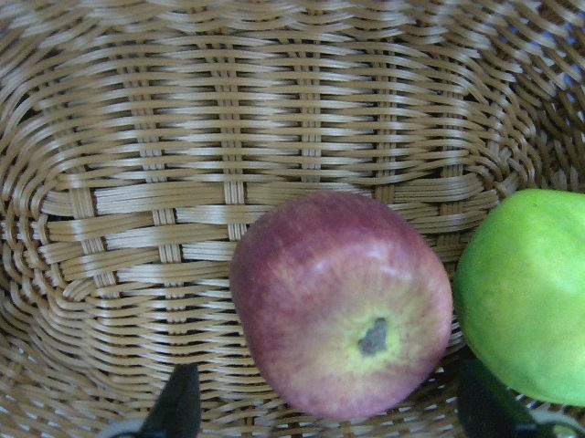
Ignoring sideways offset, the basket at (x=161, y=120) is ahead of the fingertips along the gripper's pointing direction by 26 millimetres.
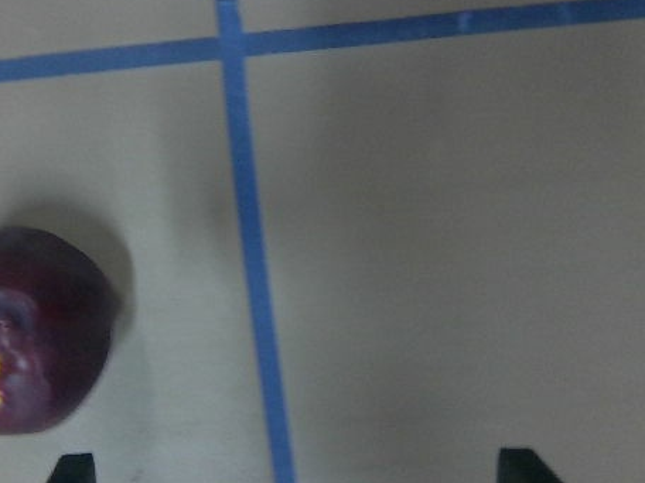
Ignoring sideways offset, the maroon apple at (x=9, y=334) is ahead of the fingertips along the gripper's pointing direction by 75 millimetres.
